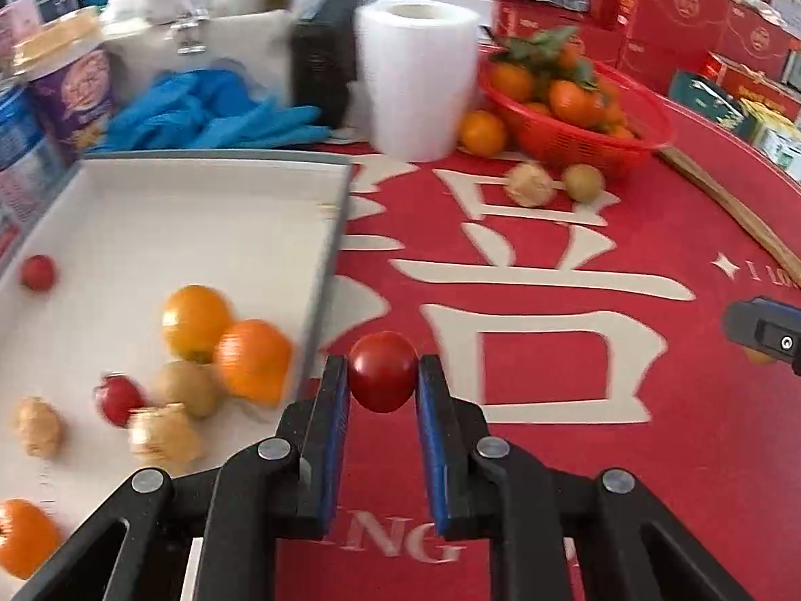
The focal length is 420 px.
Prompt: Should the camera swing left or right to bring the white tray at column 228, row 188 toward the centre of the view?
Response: left

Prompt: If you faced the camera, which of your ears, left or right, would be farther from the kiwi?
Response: right

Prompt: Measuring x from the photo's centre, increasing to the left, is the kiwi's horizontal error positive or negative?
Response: negative

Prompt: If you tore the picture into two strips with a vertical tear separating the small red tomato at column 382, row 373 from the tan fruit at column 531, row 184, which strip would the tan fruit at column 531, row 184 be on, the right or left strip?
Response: right

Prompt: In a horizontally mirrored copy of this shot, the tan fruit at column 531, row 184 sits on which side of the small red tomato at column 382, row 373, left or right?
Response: left

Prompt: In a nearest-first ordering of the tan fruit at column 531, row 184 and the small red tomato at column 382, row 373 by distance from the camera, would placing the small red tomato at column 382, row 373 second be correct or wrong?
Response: wrong

